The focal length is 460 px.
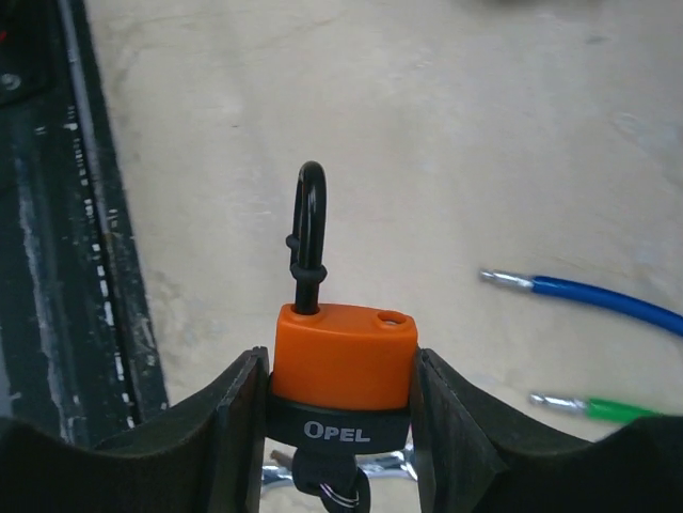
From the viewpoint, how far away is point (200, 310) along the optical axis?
1.196 ft

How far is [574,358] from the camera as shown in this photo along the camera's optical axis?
11.52 inches

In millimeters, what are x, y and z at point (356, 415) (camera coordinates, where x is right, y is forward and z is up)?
(5, 137, -47)

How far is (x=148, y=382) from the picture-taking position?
1.222ft

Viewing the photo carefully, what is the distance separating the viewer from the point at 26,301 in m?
0.401

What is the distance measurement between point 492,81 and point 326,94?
0.393 feet

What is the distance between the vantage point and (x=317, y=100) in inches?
13.81

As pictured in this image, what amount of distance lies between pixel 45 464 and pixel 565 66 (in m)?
0.350

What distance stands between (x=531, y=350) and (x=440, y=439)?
0.748ft

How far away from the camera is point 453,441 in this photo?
0.290 feet

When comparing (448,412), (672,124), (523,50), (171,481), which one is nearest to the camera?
(171,481)

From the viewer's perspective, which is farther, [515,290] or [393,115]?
[393,115]

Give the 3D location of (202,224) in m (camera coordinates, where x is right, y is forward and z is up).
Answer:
(-0.110, 0.370, 0.025)

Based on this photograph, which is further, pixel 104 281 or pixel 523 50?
pixel 104 281

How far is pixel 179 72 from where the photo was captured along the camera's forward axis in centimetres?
38.5

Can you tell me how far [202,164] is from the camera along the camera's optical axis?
373mm

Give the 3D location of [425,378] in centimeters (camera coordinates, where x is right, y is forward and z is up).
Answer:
(2.2, 12.0, -3.2)

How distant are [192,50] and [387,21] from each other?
0.162 meters

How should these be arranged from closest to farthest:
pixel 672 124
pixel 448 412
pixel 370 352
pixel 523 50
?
1. pixel 448 412
2. pixel 370 352
3. pixel 672 124
4. pixel 523 50

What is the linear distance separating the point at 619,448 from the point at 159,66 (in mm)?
431

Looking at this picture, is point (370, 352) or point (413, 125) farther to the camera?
point (413, 125)

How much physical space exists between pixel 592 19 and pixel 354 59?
0.534ft

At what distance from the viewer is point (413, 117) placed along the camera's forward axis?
1.086ft
